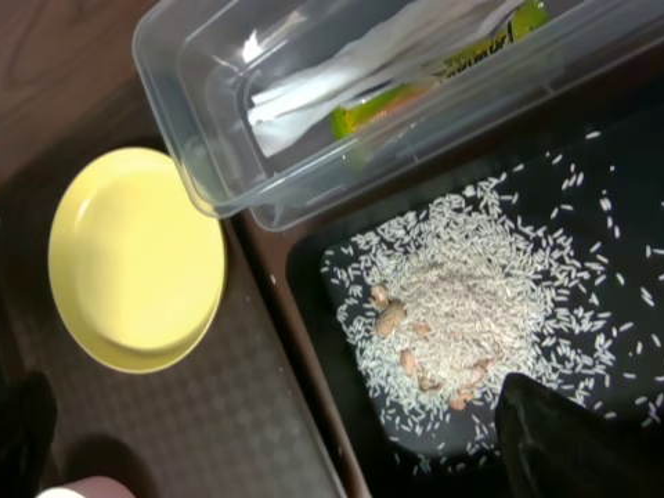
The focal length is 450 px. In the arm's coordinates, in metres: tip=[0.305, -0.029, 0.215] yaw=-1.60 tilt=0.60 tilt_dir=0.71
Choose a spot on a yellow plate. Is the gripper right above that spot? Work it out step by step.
Yellow plate: at (137, 246)
Going straight down, the gripper lands at: (410, 302)
Offset right in the picture ≈ -0.225 m
Offset up in the picture ≈ 0.034 m
Picture right, in the arm's axes = (cos(yaw), sin(yaw)) = (cos(-1.60), sin(-1.60)) = (-0.029, -1.000)
Picture up, in the arm's axes = (-sin(yaw), cos(yaw)) = (1.000, -0.029)
Move = offset right × picture right + offset up × picture up = -0.225 × (-0.029, -1.000) + 0.034 × (1.000, -0.029) = (0.041, 0.224) m
Target = tip + move = (0.305, -0.029) + (0.041, 0.224) = (0.346, 0.195) m
Distance to move = √(0.041² + 0.224²) = 0.228 m
Lined up (within 0.02 m)? 0.228 ≥ 0.02, so no
